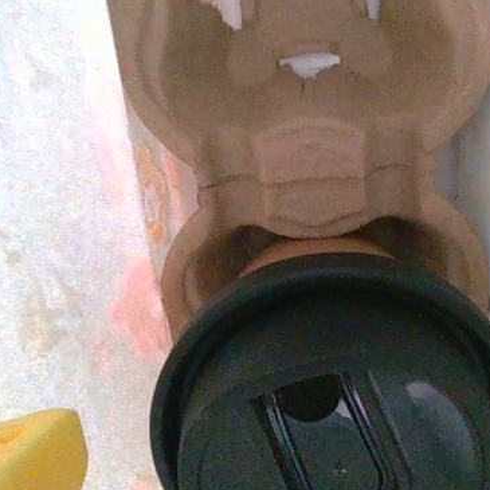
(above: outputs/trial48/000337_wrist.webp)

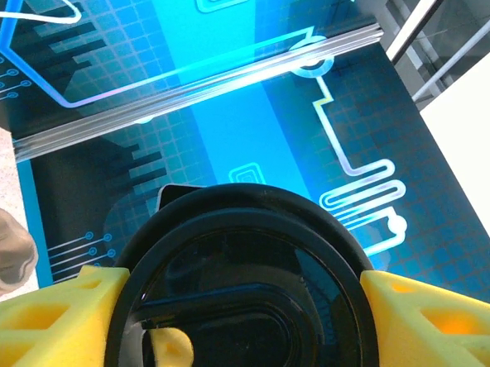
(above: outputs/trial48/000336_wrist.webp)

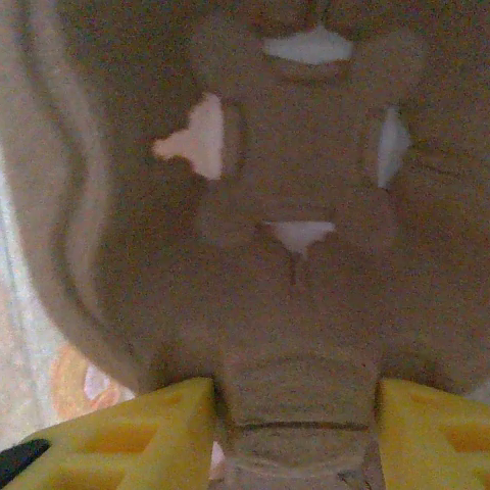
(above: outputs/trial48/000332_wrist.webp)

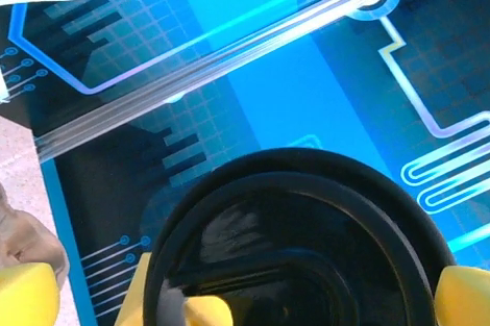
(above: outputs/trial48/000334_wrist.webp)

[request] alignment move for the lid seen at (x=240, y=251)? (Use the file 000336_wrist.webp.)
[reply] Left by 0.1 centimetres / up by 1.1 centimetres.
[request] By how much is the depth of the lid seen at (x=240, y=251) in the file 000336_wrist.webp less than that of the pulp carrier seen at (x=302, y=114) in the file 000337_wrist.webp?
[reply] 5.8 centimetres.
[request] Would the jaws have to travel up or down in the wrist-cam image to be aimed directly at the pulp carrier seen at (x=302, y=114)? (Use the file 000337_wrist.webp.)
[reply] Up.
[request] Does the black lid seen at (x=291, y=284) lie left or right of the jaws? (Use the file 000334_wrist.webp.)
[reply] Right.
